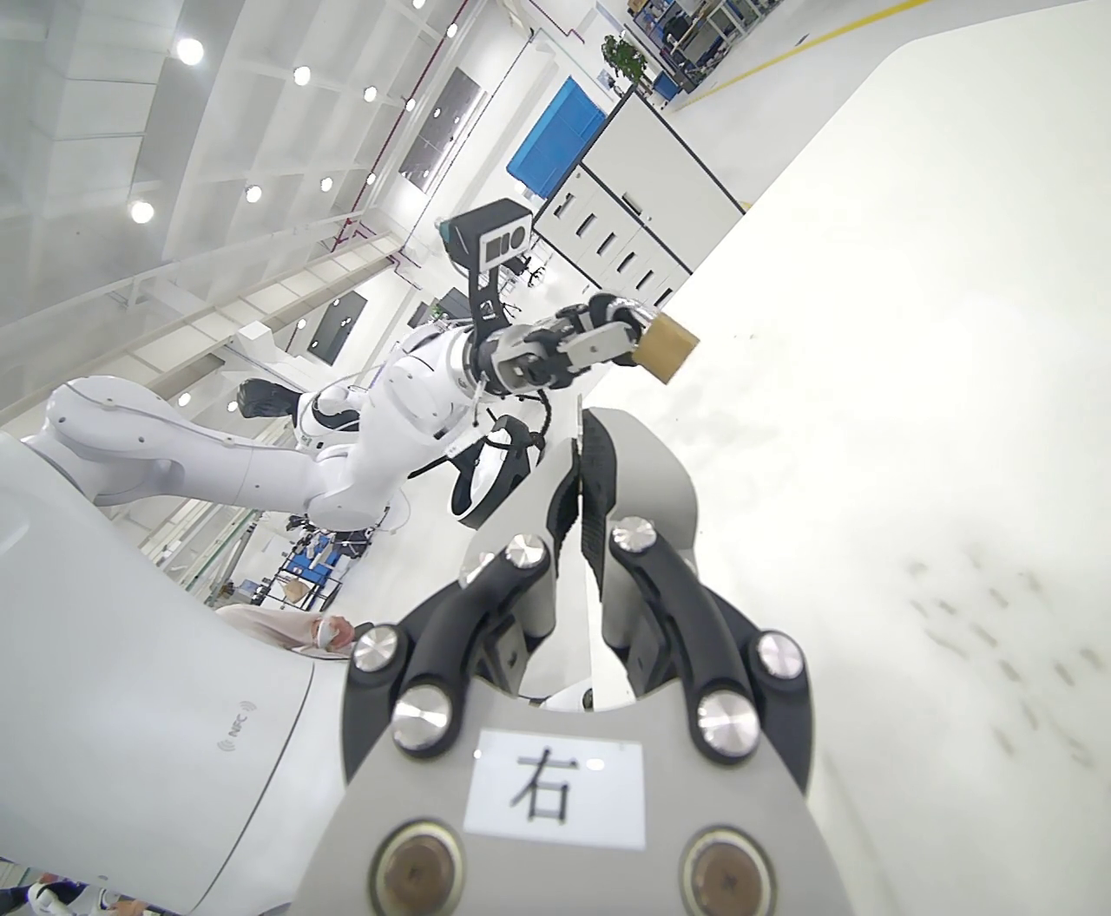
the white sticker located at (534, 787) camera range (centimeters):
5.1
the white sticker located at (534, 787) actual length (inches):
0.9
